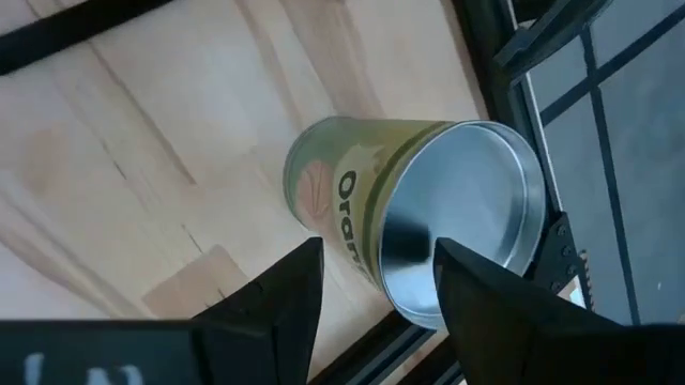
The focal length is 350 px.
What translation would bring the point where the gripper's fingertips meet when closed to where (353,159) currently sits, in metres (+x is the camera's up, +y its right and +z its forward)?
(0.031, -0.008, 0.016)

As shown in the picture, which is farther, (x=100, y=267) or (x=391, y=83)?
(x=391, y=83)

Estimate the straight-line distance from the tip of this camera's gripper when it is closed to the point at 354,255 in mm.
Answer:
11

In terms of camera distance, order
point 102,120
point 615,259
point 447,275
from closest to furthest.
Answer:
point 447,275
point 102,120
point 615,259

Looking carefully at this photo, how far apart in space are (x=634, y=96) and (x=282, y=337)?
230.3 cm

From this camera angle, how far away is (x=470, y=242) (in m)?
0.12

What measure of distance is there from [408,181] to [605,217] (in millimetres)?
2175

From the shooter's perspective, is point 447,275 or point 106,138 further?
point 106,138

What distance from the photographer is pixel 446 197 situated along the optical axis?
4.35 inches

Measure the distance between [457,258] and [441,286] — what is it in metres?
0.01

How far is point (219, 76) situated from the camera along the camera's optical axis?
15.6 centimetres

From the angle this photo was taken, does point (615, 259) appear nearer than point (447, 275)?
No

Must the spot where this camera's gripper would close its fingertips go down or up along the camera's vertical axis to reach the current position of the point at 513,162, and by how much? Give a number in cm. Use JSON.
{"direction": "up", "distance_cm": 2.9}

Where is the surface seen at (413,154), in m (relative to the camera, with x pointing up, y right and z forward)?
(0.012, 0.019, 0.101)

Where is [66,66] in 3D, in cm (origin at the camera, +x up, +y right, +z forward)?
(4.9, -10.8, 13.2)

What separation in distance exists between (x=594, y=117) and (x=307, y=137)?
74.73 inches

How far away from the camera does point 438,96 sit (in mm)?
211

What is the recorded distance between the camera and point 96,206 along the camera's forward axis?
0.14 m

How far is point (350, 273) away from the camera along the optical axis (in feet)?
0.69

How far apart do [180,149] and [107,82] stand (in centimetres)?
3.7

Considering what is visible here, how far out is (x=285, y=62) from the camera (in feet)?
0.55

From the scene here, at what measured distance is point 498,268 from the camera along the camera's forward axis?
0.08m

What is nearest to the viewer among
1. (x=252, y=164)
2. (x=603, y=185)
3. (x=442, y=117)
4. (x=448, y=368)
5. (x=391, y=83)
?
(x=252, y=164)

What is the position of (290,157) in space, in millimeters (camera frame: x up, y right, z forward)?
(19, -29, 177)

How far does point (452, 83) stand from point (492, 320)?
0.571 feet

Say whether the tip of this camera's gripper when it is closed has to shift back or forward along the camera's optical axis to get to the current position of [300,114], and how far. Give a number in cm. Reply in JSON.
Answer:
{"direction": "forward", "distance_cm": 6.7}

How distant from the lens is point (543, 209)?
4.96 inches
